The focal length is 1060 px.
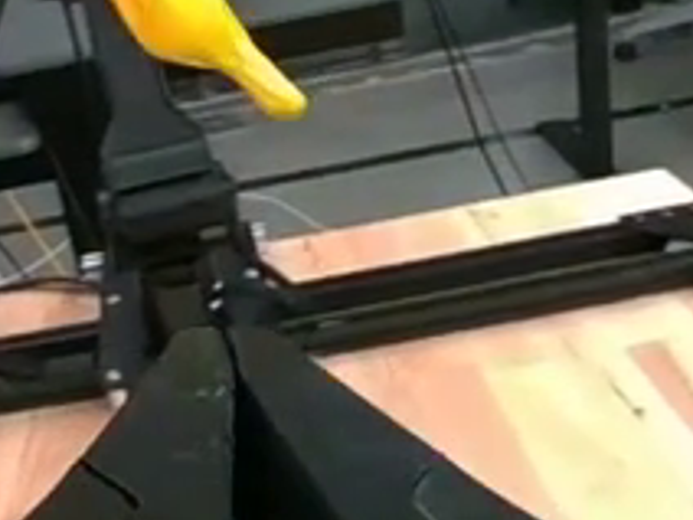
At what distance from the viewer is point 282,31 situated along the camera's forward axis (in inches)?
40.62

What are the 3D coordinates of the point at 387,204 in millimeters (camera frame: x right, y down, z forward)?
(96, -154, 2933)

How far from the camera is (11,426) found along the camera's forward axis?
0.687m

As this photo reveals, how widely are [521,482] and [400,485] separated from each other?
54.8cm

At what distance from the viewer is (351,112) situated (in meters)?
3.594

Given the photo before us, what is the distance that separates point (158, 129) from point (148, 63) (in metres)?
0.049

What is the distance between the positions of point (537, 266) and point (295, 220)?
7.030ft

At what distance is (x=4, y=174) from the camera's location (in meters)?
1.018

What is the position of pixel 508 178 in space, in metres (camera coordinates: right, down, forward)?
(0.419, -0.227, 2.996)

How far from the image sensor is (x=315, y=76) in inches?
150.34

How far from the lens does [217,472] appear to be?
0.073m

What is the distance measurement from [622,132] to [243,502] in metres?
3.218

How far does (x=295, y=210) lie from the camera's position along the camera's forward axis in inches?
117.18

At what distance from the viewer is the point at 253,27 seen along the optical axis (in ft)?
3.320

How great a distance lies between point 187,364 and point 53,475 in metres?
0.583

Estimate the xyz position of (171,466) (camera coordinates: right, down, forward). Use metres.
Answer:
(-0.012, 0.014, 0.073)

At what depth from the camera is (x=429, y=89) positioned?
3690 mm
